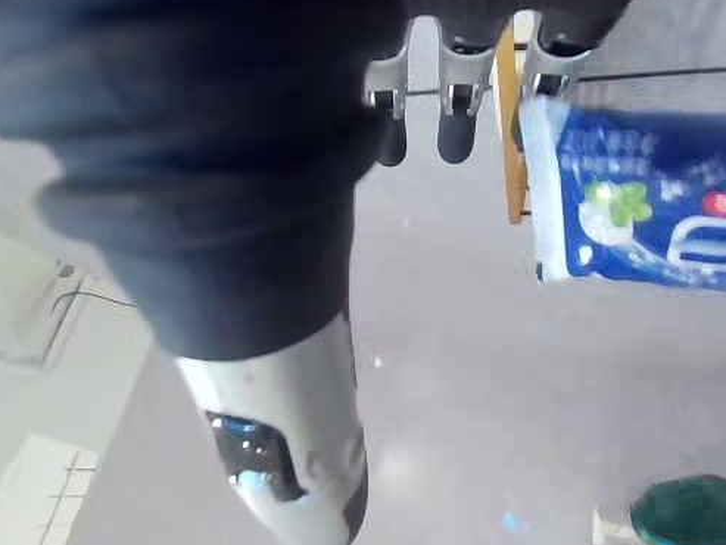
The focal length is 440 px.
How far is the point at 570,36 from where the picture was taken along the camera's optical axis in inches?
4.72

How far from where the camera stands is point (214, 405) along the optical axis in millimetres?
79

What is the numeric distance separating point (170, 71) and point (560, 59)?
13.2 cm

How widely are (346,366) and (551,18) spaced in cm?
10.1

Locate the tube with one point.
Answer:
(720, 215)

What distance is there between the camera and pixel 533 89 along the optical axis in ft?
0.504

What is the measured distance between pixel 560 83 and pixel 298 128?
127 millimetres

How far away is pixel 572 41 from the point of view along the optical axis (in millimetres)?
124

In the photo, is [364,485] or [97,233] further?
[364,485]

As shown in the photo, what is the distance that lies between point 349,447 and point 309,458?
11 millimetres

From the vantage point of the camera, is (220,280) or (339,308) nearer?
(220,280)

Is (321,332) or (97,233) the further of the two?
(321,332)

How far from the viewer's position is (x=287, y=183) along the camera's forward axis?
0.052 m

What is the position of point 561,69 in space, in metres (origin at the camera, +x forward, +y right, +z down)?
(0.142, 0.065, -0.066)

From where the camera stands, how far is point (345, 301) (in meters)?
0.091

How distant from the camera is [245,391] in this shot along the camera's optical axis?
3.00 inches

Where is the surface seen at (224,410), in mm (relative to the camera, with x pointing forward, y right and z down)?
(78, -24, 24)

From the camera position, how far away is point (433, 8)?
0.275 ft
